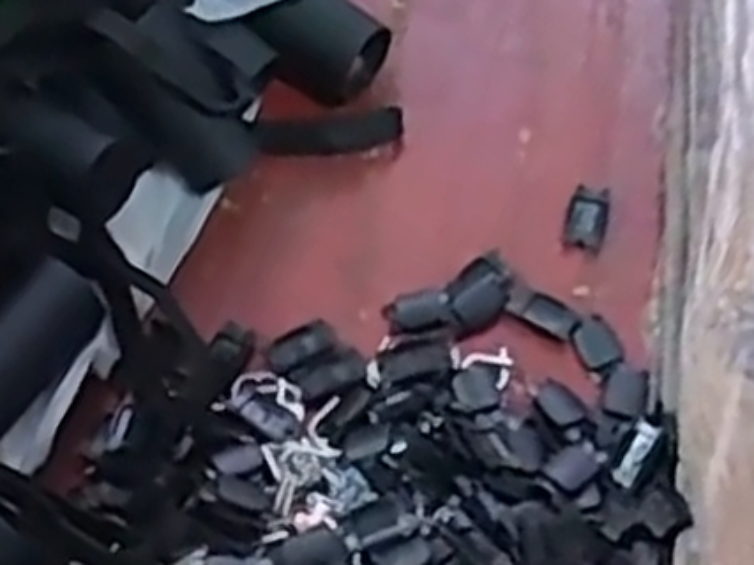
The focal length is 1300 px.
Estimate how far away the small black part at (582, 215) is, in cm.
45.2
